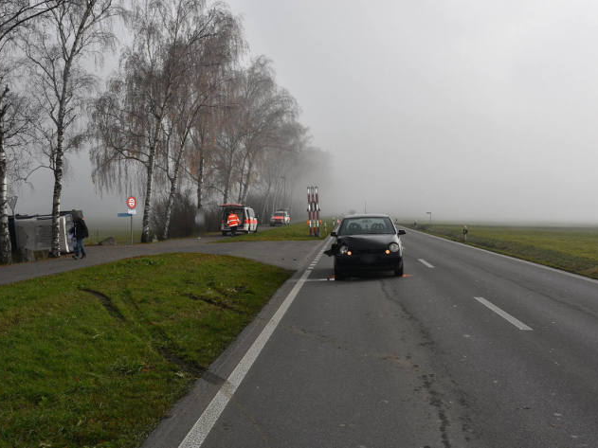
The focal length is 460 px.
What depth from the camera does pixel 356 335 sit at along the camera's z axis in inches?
234

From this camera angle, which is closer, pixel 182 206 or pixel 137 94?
pixel 137 94

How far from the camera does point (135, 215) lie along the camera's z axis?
25.6 meters

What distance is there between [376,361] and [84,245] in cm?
2394

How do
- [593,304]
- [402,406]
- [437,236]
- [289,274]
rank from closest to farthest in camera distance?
[402,406] < [593,304] < [289,274] < [437,236]

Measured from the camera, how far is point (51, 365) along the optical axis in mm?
4784

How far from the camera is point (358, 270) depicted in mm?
10818

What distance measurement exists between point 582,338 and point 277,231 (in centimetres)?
3163

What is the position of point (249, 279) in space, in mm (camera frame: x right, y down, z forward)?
(-1221, 1383, 11356)

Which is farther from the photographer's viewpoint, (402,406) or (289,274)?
(289,274)

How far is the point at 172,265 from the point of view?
1293 centimetres

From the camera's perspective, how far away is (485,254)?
17474 millimetres

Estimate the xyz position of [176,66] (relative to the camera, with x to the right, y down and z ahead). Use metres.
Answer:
(-6.76, -8.70, 25.34)

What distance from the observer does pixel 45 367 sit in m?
4.73

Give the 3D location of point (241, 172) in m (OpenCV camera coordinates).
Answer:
(-5.07, -4.48, 40.17)

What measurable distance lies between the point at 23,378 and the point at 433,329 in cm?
482

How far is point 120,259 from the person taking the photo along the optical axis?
14697 mm

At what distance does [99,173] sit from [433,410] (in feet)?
80.5

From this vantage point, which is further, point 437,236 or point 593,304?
point 437,236

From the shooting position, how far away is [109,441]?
3.14m

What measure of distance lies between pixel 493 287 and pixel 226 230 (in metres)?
26.9

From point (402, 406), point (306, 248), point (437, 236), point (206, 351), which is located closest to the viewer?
point (402, 406)

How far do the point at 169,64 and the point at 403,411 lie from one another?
25280 millimetres
